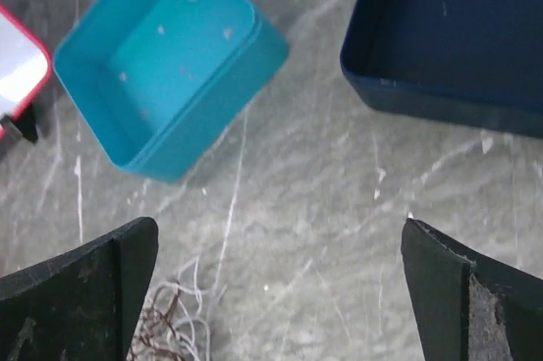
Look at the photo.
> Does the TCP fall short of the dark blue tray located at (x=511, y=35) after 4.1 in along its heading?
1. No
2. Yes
2
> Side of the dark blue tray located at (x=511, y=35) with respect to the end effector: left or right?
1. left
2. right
2
